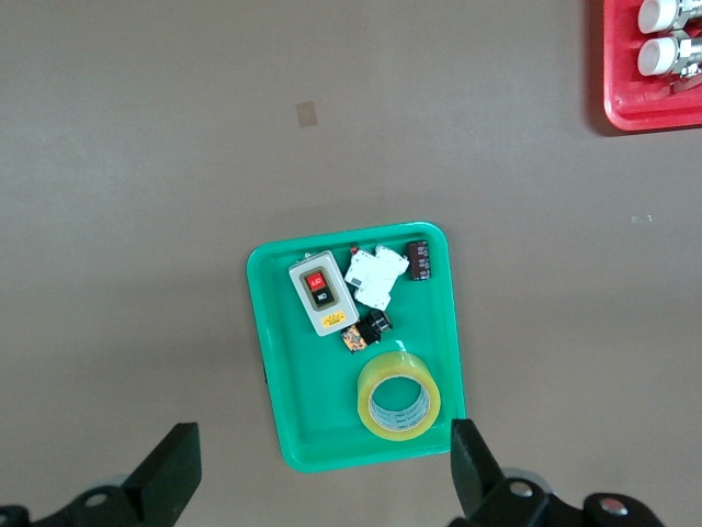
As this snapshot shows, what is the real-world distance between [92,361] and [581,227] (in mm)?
706

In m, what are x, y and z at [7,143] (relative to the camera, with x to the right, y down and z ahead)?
(-0.444, -0.160, 0.540)

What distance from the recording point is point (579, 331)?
1.985 feet

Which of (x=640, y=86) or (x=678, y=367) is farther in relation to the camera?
(x=678, y=367)

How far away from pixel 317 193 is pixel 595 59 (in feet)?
1.298

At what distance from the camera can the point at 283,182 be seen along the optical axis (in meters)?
0.558

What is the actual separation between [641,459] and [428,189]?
52.9 cm

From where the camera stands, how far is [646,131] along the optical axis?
55.8 cm

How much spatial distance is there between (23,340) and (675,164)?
92.4 cm

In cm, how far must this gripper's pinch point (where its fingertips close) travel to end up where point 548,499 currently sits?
8.5

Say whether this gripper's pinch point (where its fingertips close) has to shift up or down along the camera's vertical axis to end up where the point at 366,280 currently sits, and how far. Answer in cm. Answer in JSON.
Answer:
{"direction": "up", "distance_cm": 4.6}

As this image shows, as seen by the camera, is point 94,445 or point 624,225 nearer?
point 624,225

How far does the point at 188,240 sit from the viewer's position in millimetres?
568

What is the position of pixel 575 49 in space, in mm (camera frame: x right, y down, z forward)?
(282, -278, 537)

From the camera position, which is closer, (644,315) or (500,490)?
(500,490)

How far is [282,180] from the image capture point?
0.557m

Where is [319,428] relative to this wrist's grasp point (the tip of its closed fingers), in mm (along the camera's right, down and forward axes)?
(-41, 173, 457)

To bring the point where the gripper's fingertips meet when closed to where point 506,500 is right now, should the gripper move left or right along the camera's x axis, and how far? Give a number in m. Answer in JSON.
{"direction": "right", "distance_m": 0.046}

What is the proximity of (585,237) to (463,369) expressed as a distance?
0.816 ft

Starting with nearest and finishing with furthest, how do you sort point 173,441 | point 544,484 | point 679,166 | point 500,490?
point 500,490
point 173,441
point 679,166
point 544,484

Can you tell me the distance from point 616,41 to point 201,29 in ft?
1.718

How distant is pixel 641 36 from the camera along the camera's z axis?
0.536 m

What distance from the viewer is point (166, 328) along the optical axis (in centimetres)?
58.9

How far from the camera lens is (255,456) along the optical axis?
62.8 cm

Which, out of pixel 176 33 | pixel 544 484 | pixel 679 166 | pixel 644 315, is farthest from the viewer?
pixel 544 484

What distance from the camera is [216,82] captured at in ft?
1.749

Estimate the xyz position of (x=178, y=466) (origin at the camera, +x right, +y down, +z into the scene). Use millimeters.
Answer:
(-55, 62, 132)
